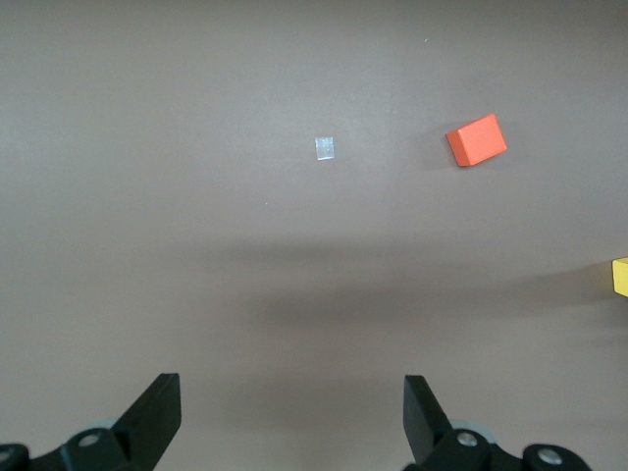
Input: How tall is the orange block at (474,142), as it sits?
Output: 4.9 centimeters.
